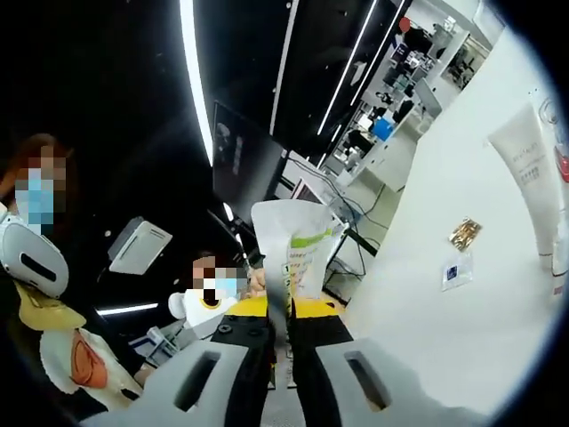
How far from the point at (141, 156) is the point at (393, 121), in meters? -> 3.438
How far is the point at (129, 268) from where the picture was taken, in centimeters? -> 214.8
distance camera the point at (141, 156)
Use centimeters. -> 171.5
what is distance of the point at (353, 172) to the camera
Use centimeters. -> 359.9
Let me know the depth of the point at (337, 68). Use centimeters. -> 342.3
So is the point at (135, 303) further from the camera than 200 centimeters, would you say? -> yes
